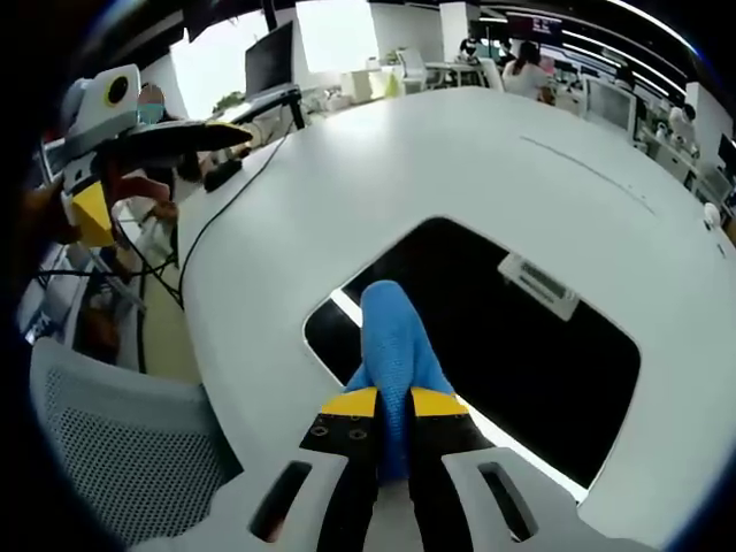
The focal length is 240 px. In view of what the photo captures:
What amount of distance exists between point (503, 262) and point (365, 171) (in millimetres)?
213

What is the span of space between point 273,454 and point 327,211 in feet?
0.76

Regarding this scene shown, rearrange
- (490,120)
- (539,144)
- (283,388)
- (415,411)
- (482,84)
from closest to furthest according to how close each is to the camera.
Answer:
(415,411)
(283,388)
(539,144)
(490,120)
(482,84)

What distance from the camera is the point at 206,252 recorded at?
0.833 ft

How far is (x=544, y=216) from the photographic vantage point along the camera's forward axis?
0.21 m

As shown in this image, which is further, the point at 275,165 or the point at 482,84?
the point at 482,84

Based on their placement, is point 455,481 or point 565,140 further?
point 565,140

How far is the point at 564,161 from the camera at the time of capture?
0.28 meters

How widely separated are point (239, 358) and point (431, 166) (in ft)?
0.99

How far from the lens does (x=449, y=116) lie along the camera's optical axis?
433 millimetres

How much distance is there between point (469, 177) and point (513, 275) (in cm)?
15.3

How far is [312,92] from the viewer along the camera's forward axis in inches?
65.28

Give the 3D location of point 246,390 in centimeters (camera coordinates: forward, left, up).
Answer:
(14.3, 9.6, -7.8)

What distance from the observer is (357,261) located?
0.20m

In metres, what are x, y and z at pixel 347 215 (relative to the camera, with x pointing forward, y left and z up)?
(0.240, 0.034, 0.067)

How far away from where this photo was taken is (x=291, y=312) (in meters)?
0.18

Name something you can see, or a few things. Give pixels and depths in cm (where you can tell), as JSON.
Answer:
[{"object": "mirror", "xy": [505, 334]}, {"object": "tabletop", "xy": [380, 161], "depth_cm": 31.0}, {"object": "cleaning cloth", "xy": [395, 346], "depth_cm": 11.4}]

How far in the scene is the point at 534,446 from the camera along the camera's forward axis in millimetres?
94
